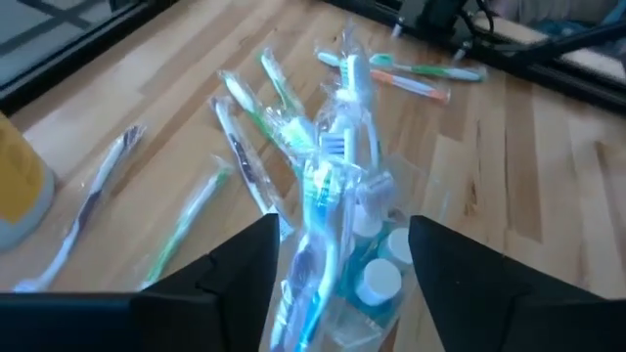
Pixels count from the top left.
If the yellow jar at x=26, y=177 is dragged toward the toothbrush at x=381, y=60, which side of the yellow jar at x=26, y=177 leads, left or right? Right.
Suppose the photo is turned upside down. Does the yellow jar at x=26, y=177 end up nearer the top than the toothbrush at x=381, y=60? Yes.
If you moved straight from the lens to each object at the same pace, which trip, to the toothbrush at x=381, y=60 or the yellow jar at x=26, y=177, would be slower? The toothbrush.
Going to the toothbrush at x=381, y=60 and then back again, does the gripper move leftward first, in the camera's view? No.
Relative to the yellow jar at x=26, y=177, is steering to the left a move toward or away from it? Toward.
